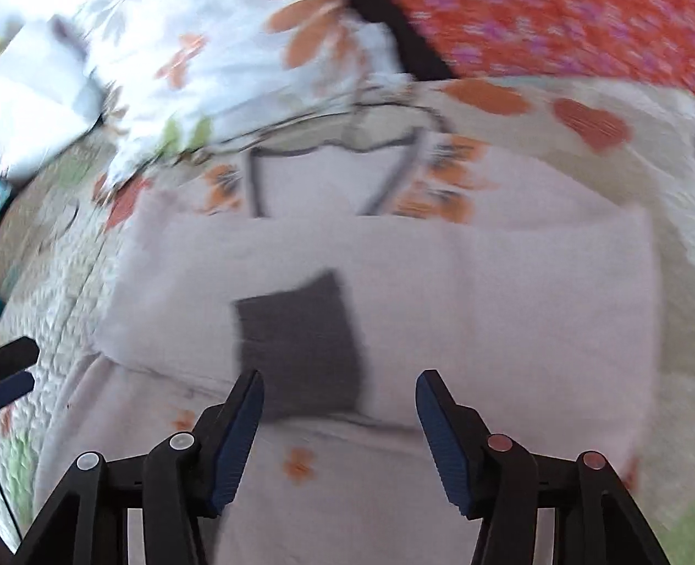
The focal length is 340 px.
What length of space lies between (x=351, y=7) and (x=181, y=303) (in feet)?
1.211

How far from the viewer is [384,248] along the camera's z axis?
198 mm

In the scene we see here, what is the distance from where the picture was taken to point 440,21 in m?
0.309

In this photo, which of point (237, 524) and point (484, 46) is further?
point (484, 46)

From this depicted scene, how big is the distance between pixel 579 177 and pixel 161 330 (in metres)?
0.333

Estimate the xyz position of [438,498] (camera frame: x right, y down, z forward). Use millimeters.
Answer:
(42, 98, 128)

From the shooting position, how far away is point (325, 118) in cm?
33.1

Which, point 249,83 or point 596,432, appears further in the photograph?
point 249,83

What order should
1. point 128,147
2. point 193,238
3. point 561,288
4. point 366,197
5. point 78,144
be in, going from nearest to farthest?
point 561,288 → point 366,197 → point 193,238 → point 128,147 → point 78,144

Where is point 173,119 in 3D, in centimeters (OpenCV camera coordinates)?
(-21.4, -20.3, 34.3)

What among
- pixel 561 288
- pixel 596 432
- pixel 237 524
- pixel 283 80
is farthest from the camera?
pixel 283 80

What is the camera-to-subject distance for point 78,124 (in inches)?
18.07

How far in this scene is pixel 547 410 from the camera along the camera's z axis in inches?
4.95

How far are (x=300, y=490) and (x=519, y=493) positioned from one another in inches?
4.90

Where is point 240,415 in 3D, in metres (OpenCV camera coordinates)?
(-0.026, 0.032, 0.075)

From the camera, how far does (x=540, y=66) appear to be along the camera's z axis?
318 mm

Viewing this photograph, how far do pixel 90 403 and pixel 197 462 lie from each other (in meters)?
0.245

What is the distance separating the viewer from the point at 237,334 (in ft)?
0.632

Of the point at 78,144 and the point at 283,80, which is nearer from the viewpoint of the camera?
the point at 283,80

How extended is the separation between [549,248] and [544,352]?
6.7cm

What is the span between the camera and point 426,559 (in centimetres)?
11.2

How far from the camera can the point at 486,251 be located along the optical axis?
18.4cm

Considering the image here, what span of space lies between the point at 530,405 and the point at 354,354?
90mm
